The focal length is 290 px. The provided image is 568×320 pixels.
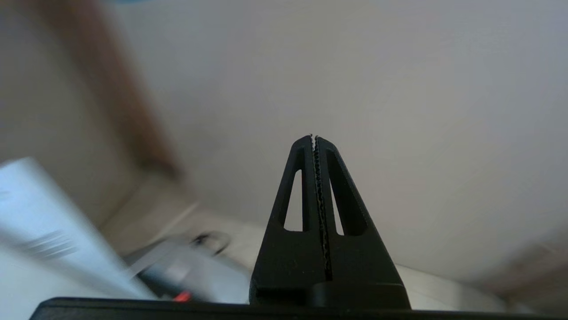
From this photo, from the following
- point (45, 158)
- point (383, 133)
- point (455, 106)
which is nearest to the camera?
point (455, 106)

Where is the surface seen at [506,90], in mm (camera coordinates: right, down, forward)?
(285, -89, 365)

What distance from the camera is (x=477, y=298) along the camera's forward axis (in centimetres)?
80.6

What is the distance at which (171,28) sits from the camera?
50.9cm

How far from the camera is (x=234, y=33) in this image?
1.519ft

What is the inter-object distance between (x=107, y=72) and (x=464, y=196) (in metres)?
0.978

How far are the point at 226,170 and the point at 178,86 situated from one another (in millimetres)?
284

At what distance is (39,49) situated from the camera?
26.24 inches

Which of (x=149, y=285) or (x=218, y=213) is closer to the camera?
(x=149, y=285)

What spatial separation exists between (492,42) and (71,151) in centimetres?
96.9

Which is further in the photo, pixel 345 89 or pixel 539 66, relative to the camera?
pixel 345 89

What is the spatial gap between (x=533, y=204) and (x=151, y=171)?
1126 mm

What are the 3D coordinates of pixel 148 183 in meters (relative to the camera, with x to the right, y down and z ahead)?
(-0.521, 0.090, 1.095)

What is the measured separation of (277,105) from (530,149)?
407 mm

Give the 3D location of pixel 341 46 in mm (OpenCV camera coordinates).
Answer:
(81, -162, 408)

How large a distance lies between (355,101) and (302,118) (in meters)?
0.116

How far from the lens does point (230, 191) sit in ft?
3.041

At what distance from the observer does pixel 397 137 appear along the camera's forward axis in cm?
49.5

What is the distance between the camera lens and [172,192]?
3.529 ft

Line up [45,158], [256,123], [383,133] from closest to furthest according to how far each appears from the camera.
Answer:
1. [383,133]
2. [256,123]
3. [45,158]

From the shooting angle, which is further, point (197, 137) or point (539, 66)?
point (197, 137)

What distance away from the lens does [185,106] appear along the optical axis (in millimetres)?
675

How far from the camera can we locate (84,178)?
2.824 ft
